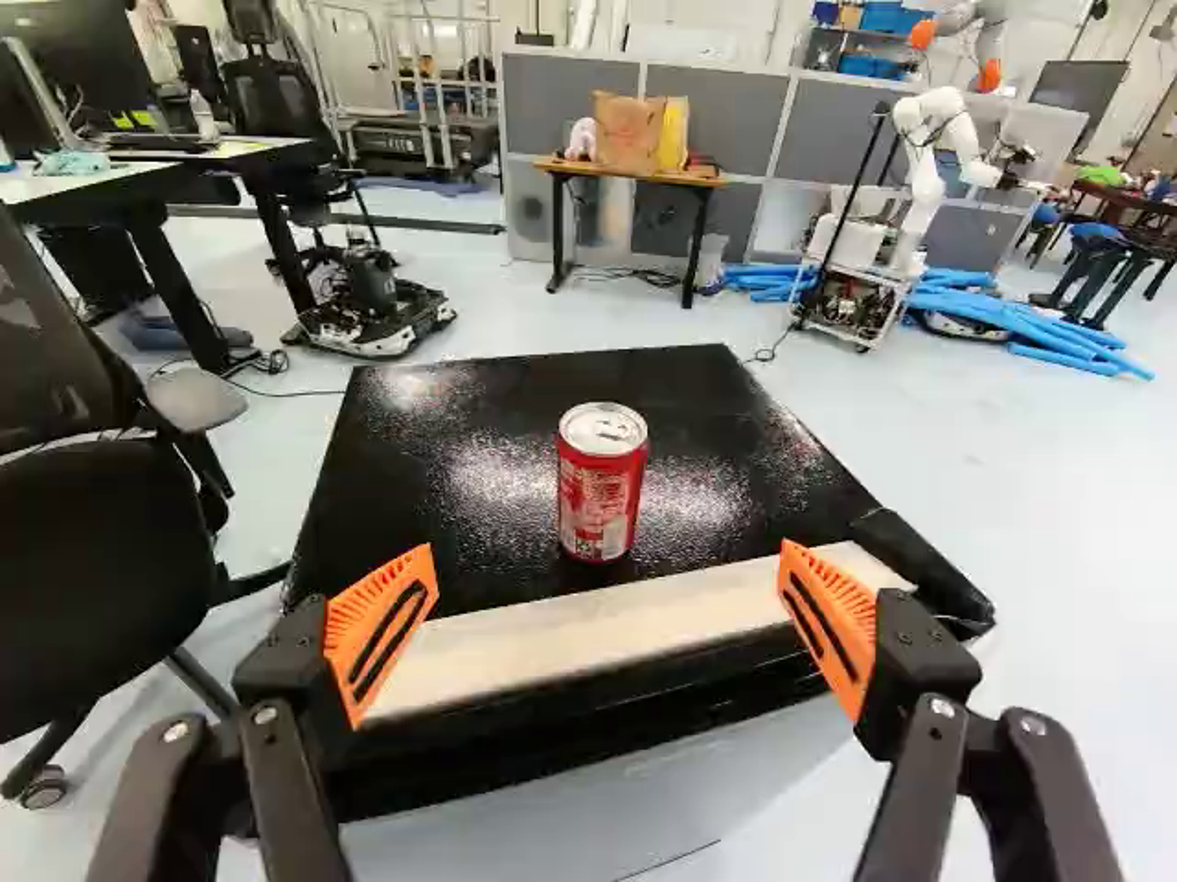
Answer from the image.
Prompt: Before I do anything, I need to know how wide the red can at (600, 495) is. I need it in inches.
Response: About 2.0 inches.

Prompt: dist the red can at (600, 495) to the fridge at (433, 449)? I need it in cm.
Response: About 20.4 centimetres.

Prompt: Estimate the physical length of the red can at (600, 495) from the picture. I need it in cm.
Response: About 11.0 centimetres.

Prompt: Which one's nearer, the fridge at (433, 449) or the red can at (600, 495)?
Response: The red can.

